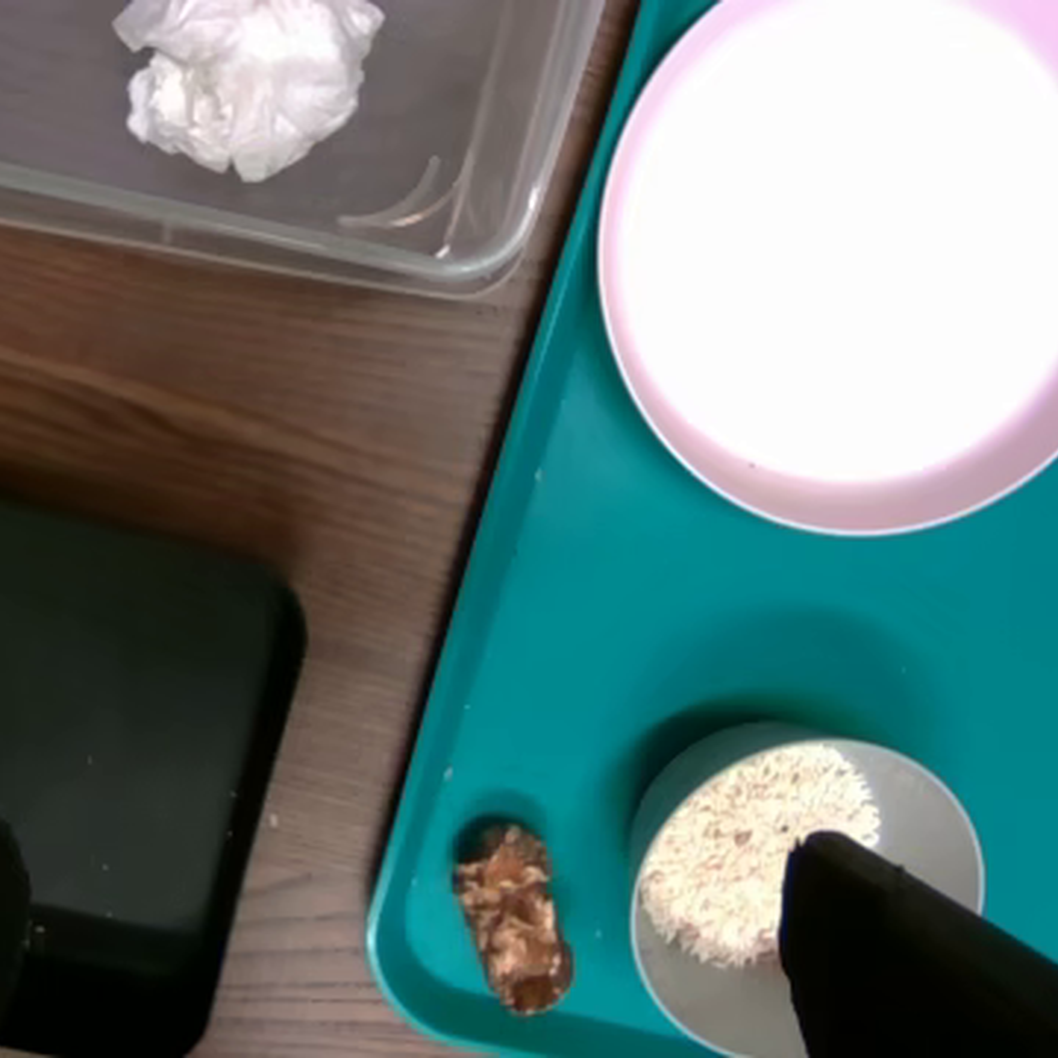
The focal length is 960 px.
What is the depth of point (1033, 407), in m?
0.329
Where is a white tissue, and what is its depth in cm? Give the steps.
Pixel: (245, 89)
Opposite edges: (130, 91), (357, 91)
Size in pixels = 357 - 130 = 227 px
Physical size ≈ 7.0 cm
Distance = focal length * physical size / size in pixels = 960 * 7.0 / 227 = 29.6 cm
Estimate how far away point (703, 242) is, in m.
0.318
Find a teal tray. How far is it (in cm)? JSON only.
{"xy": [1047, 645], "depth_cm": 35.5}
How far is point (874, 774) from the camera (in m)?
0.343
